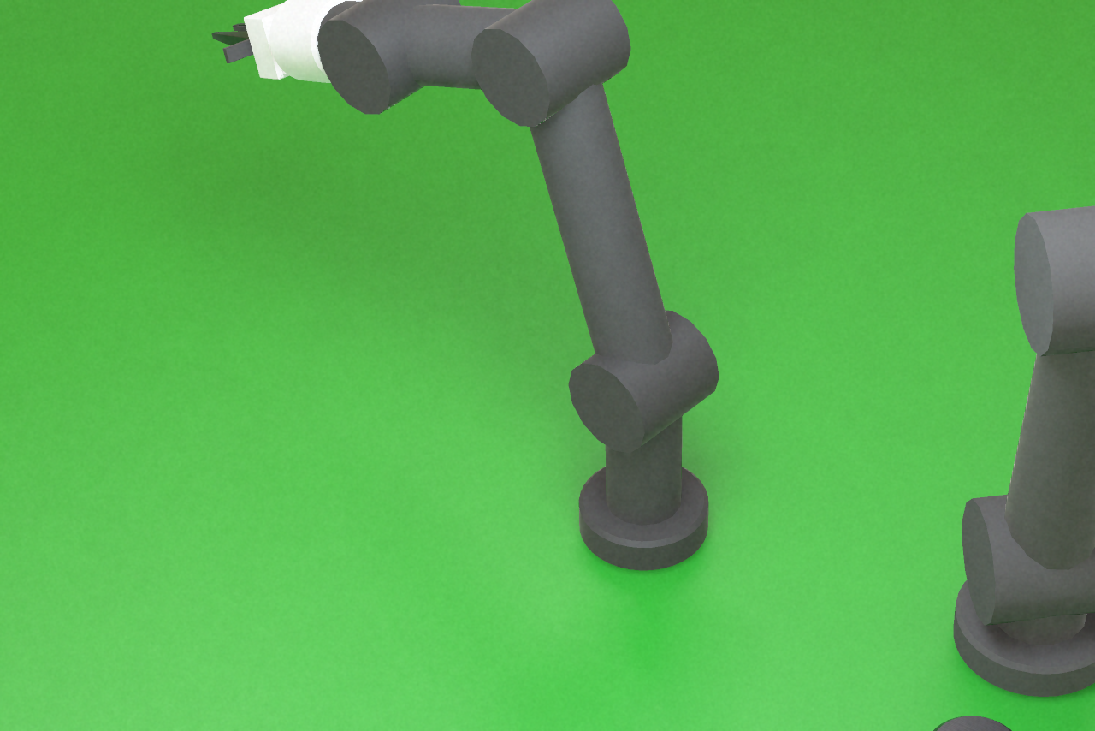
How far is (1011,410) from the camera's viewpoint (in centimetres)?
266.8

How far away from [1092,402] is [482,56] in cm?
54.0

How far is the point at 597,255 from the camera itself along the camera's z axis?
7.754ft

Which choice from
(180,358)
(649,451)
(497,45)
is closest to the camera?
(497,45)

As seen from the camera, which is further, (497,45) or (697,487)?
(697,487)

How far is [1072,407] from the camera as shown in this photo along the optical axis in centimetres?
218.6

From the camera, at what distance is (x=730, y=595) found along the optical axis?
2501 millimetres

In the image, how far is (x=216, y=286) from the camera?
282.3 centimetres

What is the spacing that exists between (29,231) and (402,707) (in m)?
0.740

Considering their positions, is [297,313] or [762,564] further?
[297,313]

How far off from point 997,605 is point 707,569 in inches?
11.20

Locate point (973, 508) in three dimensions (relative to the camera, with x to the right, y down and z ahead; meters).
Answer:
(0.343, 0.115, 2.380)

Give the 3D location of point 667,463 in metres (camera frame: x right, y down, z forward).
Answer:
(0.101, 0.082, 2.479)

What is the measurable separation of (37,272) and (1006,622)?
3.344ft

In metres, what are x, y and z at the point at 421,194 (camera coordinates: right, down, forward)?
(-0.125, -0.169, 2.923)

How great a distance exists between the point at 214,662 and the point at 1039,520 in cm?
68.9

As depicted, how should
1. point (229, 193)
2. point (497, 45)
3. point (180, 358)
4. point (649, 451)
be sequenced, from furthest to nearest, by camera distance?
point (229, 193) > point (180, 358) > point (649, 451) > point (497, 45)

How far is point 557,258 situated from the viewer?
9.332 ft

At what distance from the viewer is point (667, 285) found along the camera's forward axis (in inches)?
110.63

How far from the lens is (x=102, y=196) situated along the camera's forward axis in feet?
9.616

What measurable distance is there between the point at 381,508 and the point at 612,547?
0.217 meters

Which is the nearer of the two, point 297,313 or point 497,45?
point 497,45

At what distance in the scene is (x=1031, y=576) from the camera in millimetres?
2338
